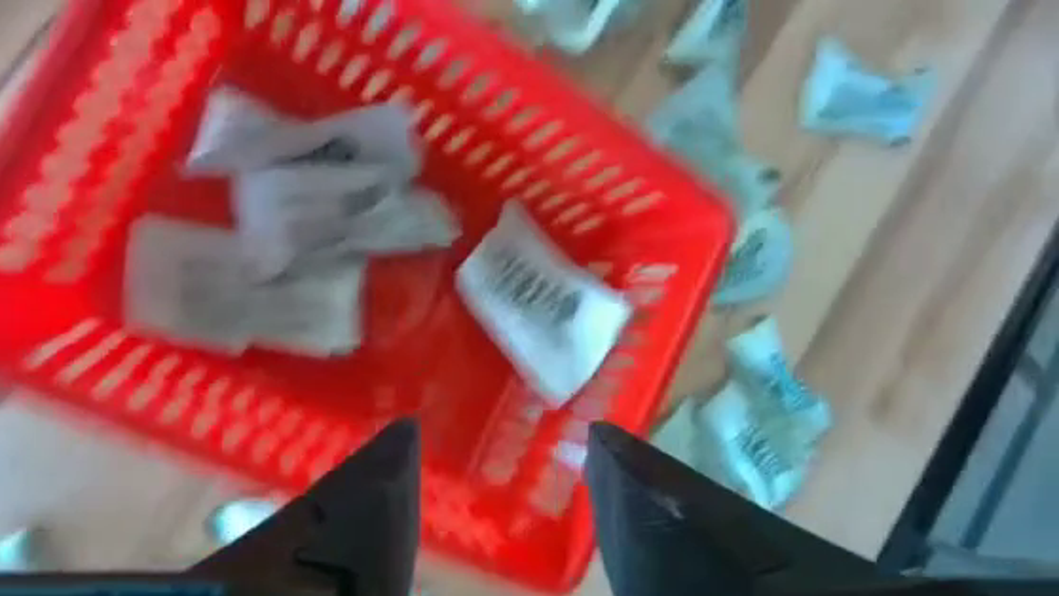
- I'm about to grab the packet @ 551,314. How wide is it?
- roughly 3.7cm
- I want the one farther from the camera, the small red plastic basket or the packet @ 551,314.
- The packet lies farther out.
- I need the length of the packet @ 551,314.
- Estimated 5.3cm.
